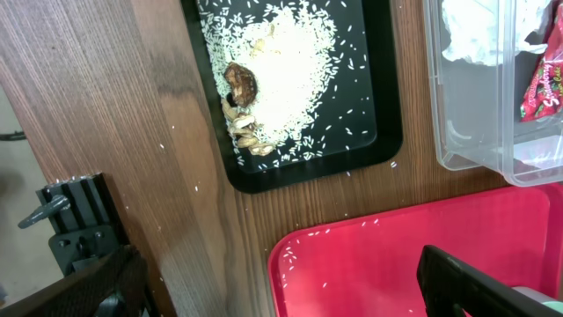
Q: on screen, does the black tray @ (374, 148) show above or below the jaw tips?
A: Above.
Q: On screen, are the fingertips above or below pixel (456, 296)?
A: Above.
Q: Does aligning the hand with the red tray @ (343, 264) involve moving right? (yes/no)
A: Yes.
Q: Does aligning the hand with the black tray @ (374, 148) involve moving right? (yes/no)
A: Yes.
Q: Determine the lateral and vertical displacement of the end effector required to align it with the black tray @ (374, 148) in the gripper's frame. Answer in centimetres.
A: 10.9 cm to the right / 6.5 cm down.
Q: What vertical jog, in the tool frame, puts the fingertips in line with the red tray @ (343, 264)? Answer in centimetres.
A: 22.1 cm down.
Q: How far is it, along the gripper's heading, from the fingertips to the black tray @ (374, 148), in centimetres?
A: ~23.9 cm.
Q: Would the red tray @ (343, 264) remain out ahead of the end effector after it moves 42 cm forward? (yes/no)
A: No.
